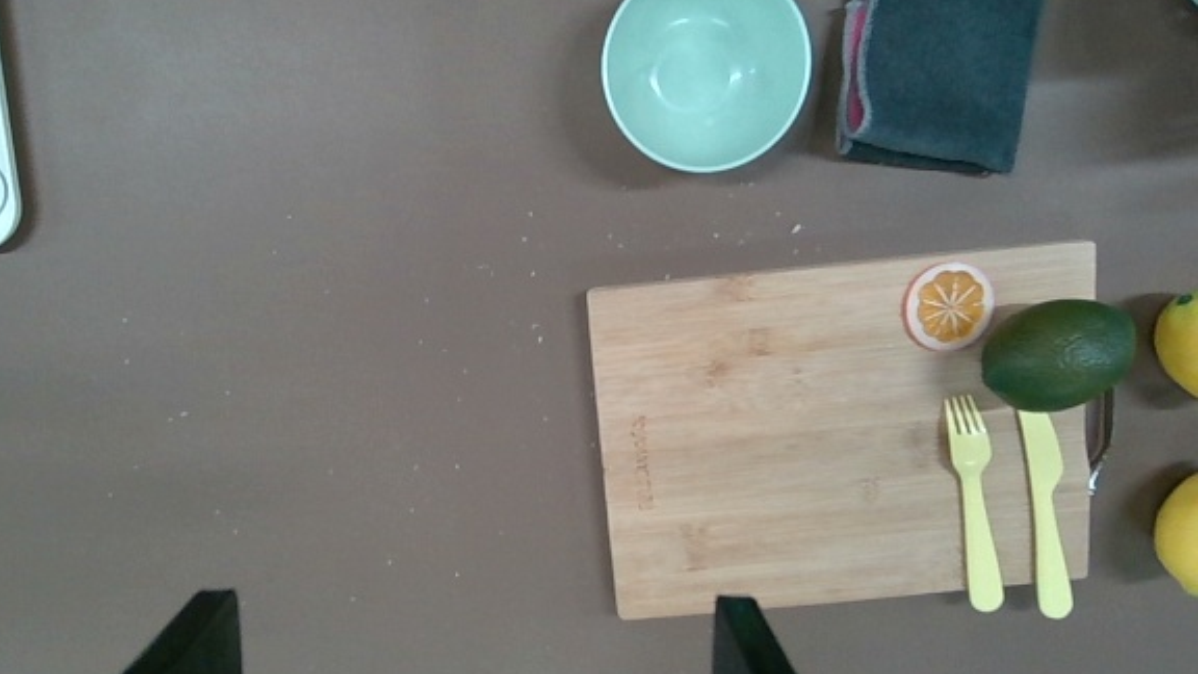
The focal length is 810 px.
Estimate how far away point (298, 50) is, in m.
0.521
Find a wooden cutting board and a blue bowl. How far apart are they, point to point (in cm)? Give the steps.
Wooden cutting board: pixel (770, 417), depth ≈ 54.0 cm
Blue bowl: pixel (706, 53), depth ≈ 49.7 cm
Offset in the image plane ≈ 23.6 cm
Depth offset = 54.0 - 49.7 = 4.3 cm
Distance = sqrt(offset in the image plane^2 + depth offset^2) = sqrt(23.6^2 + 4.3^2) = 24.0 cm
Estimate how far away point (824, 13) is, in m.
0.506
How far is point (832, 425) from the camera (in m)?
0.540
